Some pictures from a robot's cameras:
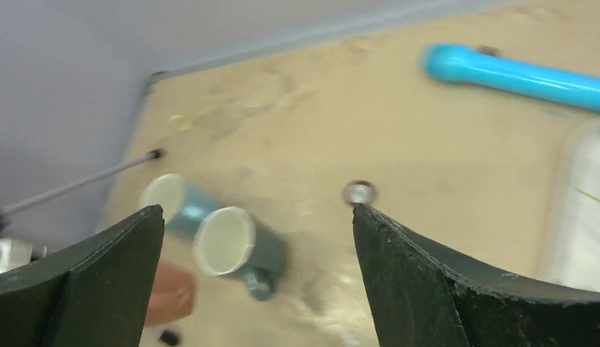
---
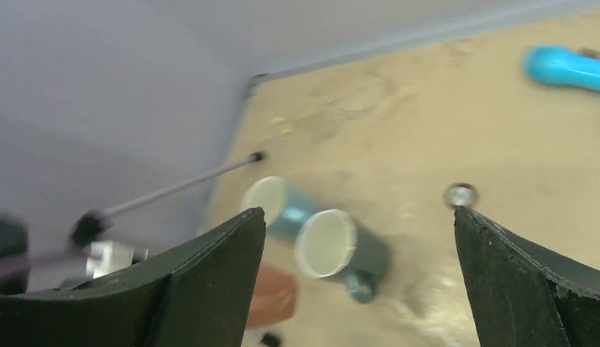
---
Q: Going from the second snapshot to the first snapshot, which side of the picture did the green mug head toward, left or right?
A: left
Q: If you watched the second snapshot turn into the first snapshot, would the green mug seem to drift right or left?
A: left
